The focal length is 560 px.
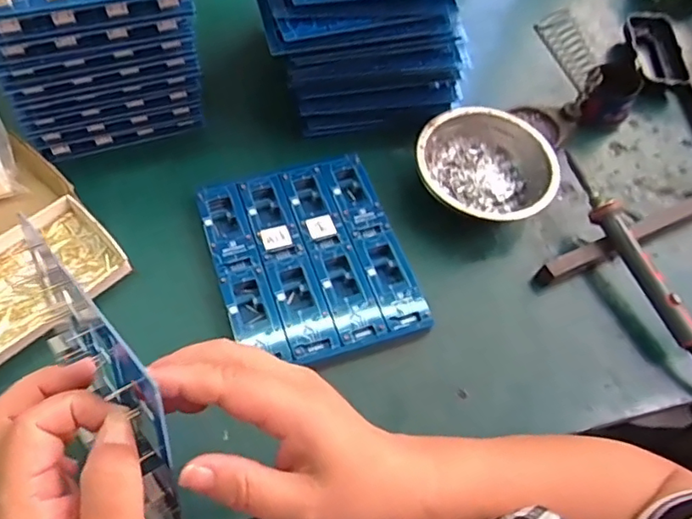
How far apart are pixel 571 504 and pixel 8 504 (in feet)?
0.919

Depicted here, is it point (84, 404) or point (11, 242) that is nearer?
point (84, 404)

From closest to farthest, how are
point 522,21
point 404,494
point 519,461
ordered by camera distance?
point 404,494
point 519,461
point 522,21

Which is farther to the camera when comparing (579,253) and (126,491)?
(579,253)

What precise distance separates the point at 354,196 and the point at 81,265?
0.251m

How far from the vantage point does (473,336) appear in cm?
48.7

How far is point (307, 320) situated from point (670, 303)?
0.291 metres

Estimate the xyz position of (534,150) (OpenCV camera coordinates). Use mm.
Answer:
(175, -102, 530)

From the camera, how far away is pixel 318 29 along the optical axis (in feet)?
1.535

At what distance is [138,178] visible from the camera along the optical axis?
1.830 ft

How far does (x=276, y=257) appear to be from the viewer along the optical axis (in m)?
0.483

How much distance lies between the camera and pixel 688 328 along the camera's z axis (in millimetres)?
454

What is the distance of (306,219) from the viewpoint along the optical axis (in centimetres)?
50.6

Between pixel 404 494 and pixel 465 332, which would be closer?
pixel 404 494

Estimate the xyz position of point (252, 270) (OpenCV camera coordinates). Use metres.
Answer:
(-0.080, 0.010, 0.472)

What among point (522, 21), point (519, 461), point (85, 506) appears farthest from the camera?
point (522, 21)

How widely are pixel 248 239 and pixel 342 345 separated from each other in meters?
0.126

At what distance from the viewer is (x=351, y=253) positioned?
1.605ft

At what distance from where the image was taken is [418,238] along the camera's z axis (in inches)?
20.55

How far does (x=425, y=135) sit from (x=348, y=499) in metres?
0.361

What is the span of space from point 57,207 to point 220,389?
0.340 m

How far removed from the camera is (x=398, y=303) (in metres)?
0.471

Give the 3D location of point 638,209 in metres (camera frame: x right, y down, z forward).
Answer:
(0.271, -0.046, 0.533)
